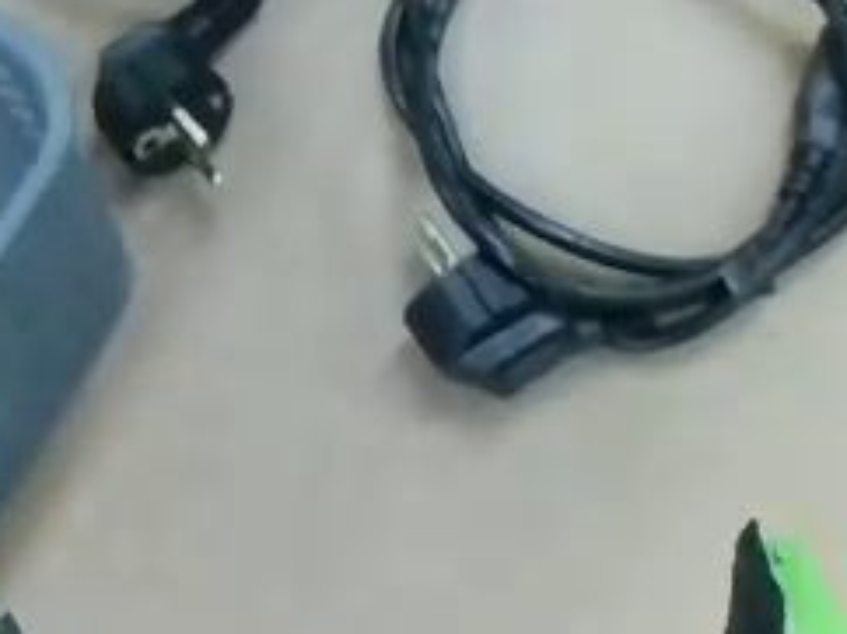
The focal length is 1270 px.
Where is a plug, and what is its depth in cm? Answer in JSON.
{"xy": [491, 338], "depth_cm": 34.4}
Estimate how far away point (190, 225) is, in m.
0.377
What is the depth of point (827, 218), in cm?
36.5
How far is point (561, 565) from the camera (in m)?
0.357
